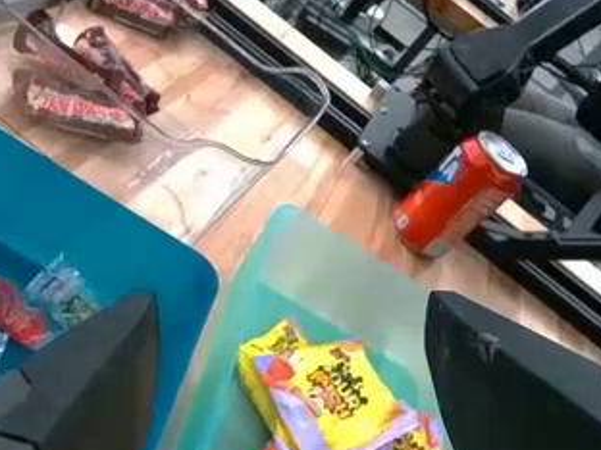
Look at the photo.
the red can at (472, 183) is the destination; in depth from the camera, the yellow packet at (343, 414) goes farther
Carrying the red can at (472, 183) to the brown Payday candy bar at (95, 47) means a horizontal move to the left in the frame.
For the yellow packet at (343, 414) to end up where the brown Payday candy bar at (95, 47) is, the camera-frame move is 17.7 cm left, 25.3 cm up and 11.5 cm forward.
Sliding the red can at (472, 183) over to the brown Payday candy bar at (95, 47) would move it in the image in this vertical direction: up.
